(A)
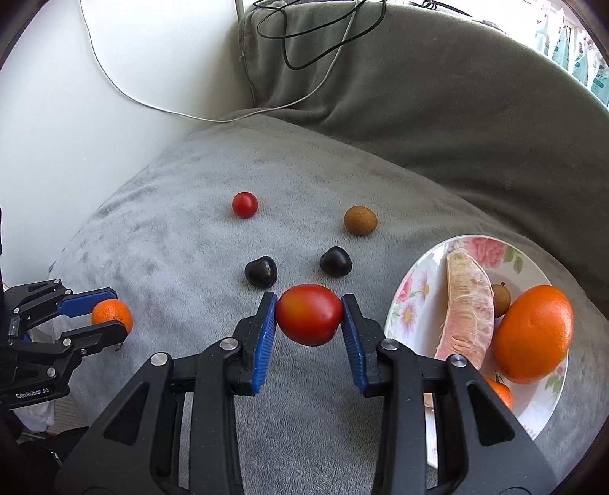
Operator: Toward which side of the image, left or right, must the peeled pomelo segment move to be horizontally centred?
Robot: left
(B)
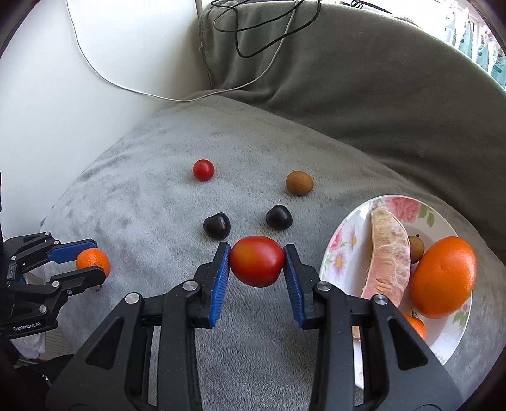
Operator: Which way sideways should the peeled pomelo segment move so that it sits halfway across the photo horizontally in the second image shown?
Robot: left
